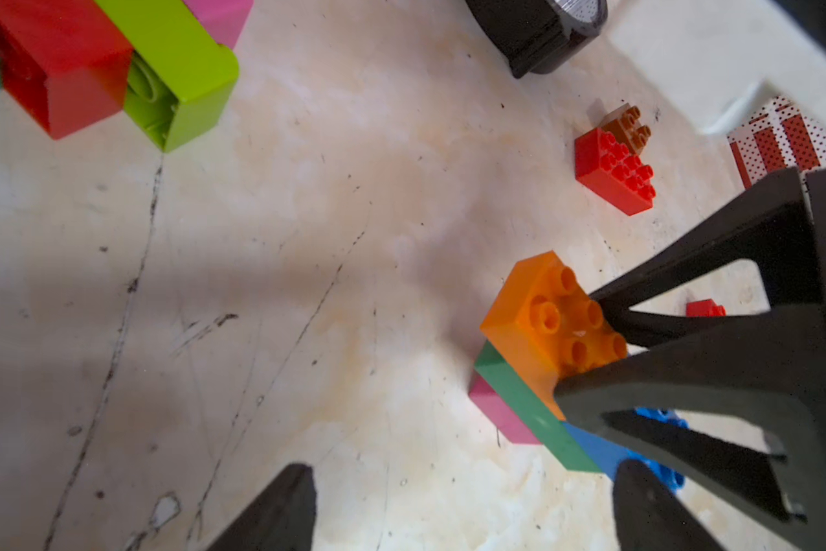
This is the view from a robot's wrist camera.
[request] With pixel x increasing to the right, is the image centre's x minus the red block at column 613, row 172's x-coordinate negative or positive?
A: positive
B: negative
[reply] B
[request] In a 180-degree rotated copy of this photo, is the gripper to the right of the red block at column 613, row 172?
A: yes
B: no
[reply] A
